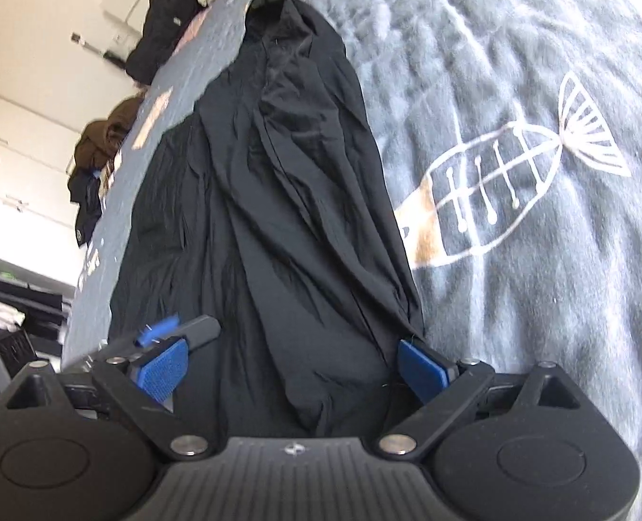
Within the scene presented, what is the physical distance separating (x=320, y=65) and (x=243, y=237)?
143 millimetres

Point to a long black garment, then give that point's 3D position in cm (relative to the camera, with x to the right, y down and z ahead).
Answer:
[277,203], at (-2.9, -3.8, 23.5)

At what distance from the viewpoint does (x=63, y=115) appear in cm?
195.9

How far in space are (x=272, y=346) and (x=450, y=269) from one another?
0.10m

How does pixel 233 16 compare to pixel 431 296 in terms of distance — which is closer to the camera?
pixel 431 296

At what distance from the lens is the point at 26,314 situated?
62.78 inches

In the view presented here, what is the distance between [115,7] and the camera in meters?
1.29

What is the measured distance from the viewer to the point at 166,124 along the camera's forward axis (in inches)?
25.71

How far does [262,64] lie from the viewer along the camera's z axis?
1.058 ft

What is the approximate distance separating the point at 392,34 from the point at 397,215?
149 mm

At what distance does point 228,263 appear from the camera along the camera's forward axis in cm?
25.8

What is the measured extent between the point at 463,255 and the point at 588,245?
55 mm

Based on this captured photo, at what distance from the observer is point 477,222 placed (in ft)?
0.46

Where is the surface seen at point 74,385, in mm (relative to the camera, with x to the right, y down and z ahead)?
(-60, 31, 68)

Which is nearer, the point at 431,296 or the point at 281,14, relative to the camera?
the point at 431,296

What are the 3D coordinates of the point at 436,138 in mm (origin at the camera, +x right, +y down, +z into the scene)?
(60, -62, 169)

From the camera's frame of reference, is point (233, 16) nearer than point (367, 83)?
No

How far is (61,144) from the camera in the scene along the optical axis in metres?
2.00
